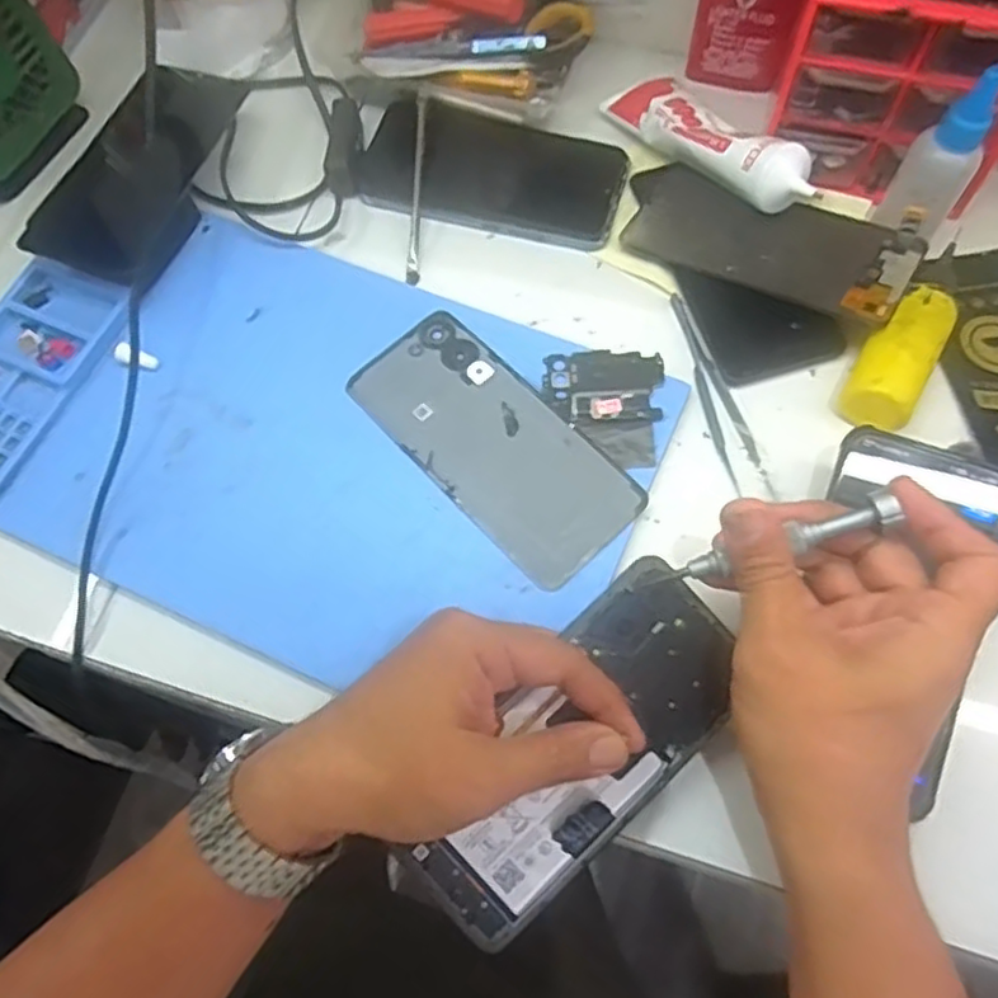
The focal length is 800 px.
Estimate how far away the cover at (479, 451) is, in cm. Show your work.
Edges: (394, 342), (601, 550)
Real size across the view ≈ 15.5 cm
Size in pixels = sqrt((601 - 394)^2 + (550 - 342)^2) = 293 px
Depth = focal length * real size / size in pixels = 800 * 15.5 / 293 = 42.3 cm
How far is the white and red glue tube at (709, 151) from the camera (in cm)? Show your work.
Edges: (626, 89), (813, 196)
Real size across the view ≈ 12.7 cm
Size in pixels = sqrt((813 - 626)^2 + (196 - 89)^2) = 215 px
Depth = focal length * real size / size in pixels = 800 * 12.7 / 215 = 47.3 cm
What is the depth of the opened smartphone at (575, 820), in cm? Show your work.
Edges: (708, 607), (427, 895)
Real size across the view ≈ 16.9 cm
Size in pixels = sqrt((708 - 427)^2 + (895 - 607)^2) = 402 px
Depth = focal length * real size / size in pixels = 800 * 16.9 / 402 = 33.6 cm
